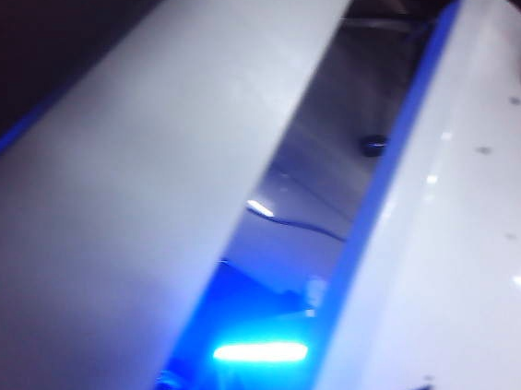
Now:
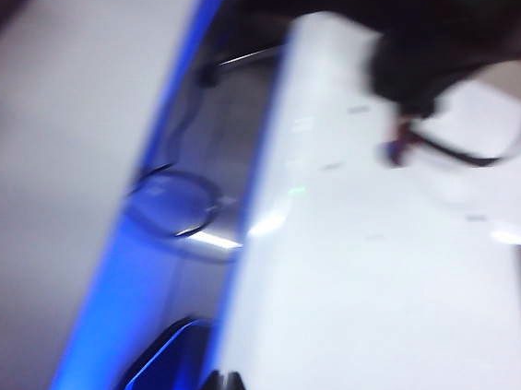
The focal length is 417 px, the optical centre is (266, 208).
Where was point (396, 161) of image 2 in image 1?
out of view
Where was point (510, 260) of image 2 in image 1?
out of view
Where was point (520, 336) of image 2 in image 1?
out of view
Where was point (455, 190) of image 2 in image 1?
out of view
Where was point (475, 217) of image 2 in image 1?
out of view
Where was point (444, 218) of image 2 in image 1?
out of view
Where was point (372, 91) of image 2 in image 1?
out of view
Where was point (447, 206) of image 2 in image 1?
out of view
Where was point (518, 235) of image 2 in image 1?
out of view
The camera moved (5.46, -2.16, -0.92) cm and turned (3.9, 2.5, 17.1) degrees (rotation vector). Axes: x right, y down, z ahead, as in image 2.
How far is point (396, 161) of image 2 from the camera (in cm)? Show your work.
Same point in image 1: out of view, so can't triangulate
Depth by eye: about 25.5 cm
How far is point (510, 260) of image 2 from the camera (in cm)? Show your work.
Same point in image 1: out of view, so can't triangulate
Depth by eye: about 25.1 cm
